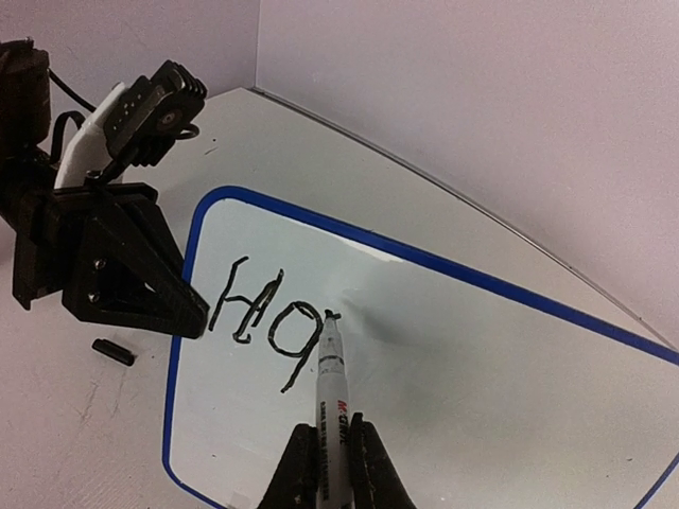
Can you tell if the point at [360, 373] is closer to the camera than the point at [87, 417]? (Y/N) Y
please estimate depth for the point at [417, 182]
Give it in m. 0.531
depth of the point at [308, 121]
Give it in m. 0.609
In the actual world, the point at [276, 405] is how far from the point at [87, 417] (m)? 0.197
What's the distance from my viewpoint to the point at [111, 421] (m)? 0.244
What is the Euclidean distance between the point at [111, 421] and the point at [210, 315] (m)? 0.174
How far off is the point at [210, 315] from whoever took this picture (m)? 0.179
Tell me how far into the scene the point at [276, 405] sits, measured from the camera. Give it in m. 0.179
